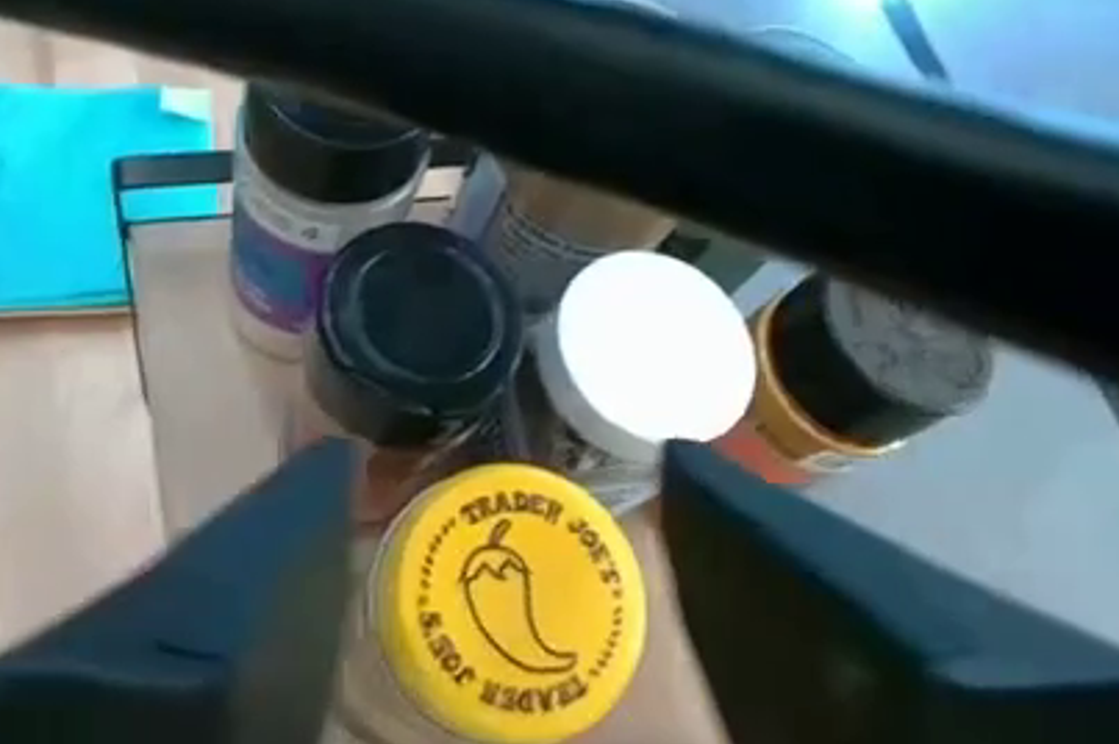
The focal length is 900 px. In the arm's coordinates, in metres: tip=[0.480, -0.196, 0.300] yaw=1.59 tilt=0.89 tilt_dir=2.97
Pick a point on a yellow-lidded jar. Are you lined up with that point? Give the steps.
Yellow-lidded jar: at (520, 595)
Going straight down, the gripper lands at: (421, 571)
Error right in the image ~ 0.017 m
Error up in the image ~ -0.003 m
Image right, in the arm's axes = (cos(yaw), sin(yaw)) = (cos(1.59), sin(1.59)) = (-0.019, 1.000)
Image up, in the arm's axes = (-sin(yaw), cos(yaw)) = (-1.000, -0.019)
Move = error right * image right + error up * image up = 0.017 * (-0.019, 1.000) + (-0.003) * (-1.000, -0.019) = (0.003, 0.017) m
Goal = tip + move = (0.480, -0.196) + (0.003, 0.017) = (0.483, -0.179) m
Distance to move = sqrt(0.003**2 + 0.017**2) = 0.017 m
Lined up (within 0.02 m)? 0.017 < 0.02, so yes
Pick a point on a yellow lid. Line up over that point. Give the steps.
Yellow lid: at (440, 653)
Going straight down, the gripper lands at: (421, 571)
Error right in the image ~ 0.003 m
Error up in the image ~ -0.013 m
Image right, in the arm's axes = (cos(yaw), sin(yaw)) = (cos(1.59), sin(1.59)) = (-0.019, 1.000)
Image up, in the arm's axes = (-sin(yaw), cos(yaw)) = (-1.000, -0.019)
Move = error right * image right + error up * image up = 0.003 * (-0.019, 1.000) + (-0.013) * (-1.000, -0.019) = (0.013, 0.003) m
Goal = tip + move = (0.480, -0.196) + (0.013, 0.003) = (0.493, -0.193) m
Distance to move = sqrt(0.013**2 + 0.003**2) = 0.013 m
Already lined up (within 0.02 m)? 0.013 < 0.02, so yes
